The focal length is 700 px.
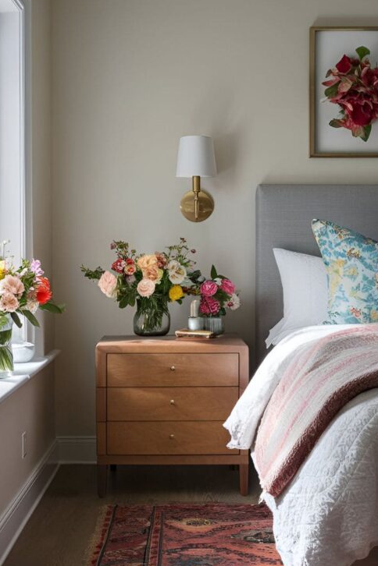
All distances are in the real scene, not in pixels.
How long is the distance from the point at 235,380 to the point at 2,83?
1632 mm

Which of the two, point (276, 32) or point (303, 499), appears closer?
point (303, 499)

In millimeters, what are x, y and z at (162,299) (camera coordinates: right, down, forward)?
(-126, 79, 3273)

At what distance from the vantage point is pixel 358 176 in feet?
11.7

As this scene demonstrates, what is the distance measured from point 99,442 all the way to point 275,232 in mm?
1309

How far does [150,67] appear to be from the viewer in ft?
11.6

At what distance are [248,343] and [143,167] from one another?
3.47 feet

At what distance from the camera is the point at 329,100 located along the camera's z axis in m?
3.45

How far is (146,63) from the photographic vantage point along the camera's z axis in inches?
139

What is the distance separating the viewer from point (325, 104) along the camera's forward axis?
3.53 meters

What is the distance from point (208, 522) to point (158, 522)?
0.20 metres

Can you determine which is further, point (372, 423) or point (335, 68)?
point (335, 68)

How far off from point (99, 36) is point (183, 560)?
2.52 meters

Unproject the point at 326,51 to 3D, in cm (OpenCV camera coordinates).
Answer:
(69, -117, 352)

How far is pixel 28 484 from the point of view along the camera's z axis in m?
2.86

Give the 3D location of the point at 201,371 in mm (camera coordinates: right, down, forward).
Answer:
(57, 389, 3072)

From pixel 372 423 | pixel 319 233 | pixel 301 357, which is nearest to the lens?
pixel 372 423

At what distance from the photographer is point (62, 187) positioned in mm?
3574

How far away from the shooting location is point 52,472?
3400mm

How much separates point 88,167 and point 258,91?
95 cm

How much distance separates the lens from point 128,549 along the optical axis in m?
2.49

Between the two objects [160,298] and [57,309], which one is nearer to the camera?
[57,309]

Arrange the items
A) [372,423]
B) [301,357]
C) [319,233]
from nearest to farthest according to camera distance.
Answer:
[372,423], [301,357], [319,233]
